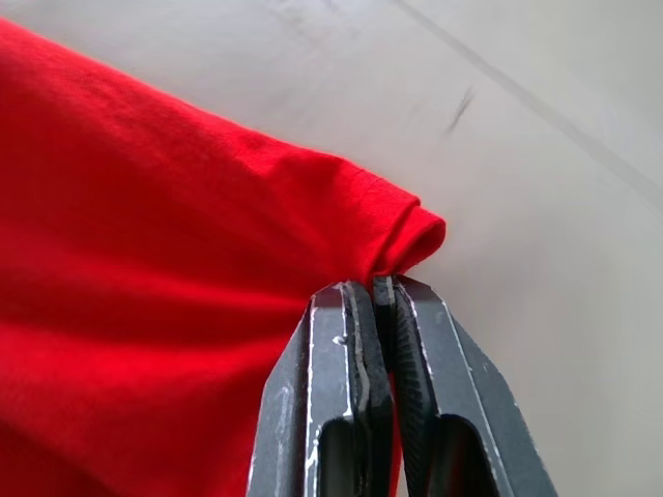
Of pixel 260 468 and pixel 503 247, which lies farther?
pixel 503 247

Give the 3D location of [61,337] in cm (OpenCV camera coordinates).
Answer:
(-5.9, 2.0, 8.8)

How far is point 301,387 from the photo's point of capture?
0.205 ft

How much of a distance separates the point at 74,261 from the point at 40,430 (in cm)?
3.6

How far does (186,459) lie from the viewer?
8.3 cm

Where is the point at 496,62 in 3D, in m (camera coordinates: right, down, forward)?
(0.051, -0.057, 0.123)

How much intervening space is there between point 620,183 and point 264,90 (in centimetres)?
10.6

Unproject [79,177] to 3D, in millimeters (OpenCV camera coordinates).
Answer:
(-62, -17, 99)

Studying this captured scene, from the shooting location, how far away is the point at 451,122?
4.48 inches

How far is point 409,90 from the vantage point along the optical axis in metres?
0.115

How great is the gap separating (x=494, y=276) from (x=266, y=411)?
6.6 cm

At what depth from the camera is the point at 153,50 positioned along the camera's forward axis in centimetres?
10.5

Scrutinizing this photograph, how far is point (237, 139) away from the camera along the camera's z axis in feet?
0.342

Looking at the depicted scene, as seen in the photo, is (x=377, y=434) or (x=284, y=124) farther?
(x=284, y=124)

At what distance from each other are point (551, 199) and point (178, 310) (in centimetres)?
10.4

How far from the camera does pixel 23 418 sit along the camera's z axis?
7.8 centimetres

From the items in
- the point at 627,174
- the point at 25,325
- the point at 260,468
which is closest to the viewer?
the point at 260,468

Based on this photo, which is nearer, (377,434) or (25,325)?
(377,434)

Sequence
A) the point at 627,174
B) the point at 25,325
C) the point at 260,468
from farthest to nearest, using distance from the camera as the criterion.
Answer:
1. the point at 627,174
2. the point at 25,325
3. the point at 260,468

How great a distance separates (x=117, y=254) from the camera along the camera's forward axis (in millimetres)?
97

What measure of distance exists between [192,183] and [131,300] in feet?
0.103

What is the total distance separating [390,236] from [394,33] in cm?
6.6

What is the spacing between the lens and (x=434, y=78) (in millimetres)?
118
